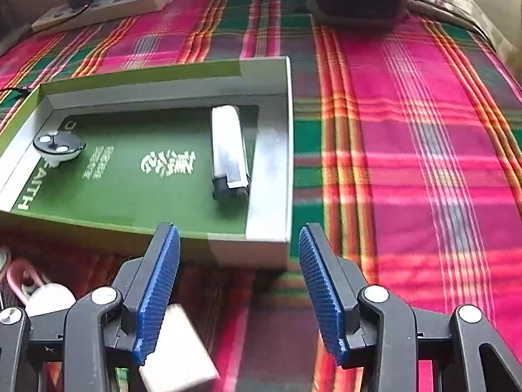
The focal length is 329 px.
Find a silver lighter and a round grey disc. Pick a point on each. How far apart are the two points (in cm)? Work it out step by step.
Silver lighter: at (228, 150), depth ≈ 21.4 cm
Round grey disc: at (60, 148), depth ≈ 23.1 cm
Gap across the image ≈ 13.3 cm
Depth gap = 23.1 - 21.4 = 1.7 cm
Distance = sqrt(gap across the image^2 + depth gap^2) = sqrt(13.3^2 + 1.7^2) = 13.4 cm
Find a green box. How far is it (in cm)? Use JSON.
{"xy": [270, 166], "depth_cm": 21.5}
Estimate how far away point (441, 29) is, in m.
0.329
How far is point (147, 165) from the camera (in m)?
0.230
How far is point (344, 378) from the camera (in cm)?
12.1
